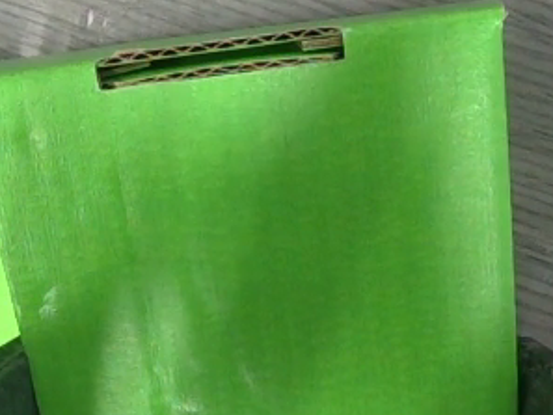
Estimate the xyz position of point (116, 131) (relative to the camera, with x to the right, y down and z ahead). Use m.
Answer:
(-0.023, -0.011, 0.116)

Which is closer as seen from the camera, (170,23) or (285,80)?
(285,80)

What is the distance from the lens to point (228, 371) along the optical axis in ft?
0.404

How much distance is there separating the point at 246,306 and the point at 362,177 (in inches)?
1.02

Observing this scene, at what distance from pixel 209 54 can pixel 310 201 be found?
0.083ft

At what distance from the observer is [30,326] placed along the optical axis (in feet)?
0.405

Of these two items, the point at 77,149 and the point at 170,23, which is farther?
the point at 170,23

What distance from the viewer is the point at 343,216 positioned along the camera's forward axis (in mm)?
117

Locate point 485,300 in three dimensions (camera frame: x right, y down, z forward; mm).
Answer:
(31, 14, 118)

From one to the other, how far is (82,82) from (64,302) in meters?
0.033

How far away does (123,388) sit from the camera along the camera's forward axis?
0.113m

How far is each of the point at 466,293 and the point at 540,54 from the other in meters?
0.043

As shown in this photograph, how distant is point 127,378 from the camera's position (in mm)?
117

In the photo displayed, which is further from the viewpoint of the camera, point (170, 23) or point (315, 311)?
point (170, 23)

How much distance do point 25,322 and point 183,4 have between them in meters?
0.060

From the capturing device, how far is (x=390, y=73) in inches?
4.38

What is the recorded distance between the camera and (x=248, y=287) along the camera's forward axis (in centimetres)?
12.0

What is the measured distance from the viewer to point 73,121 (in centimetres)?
11.6

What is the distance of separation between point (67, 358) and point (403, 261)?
54mm

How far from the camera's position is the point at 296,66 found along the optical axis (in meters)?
0.112

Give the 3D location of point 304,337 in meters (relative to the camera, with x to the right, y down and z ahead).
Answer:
(0.004, 0.020, 0.121)
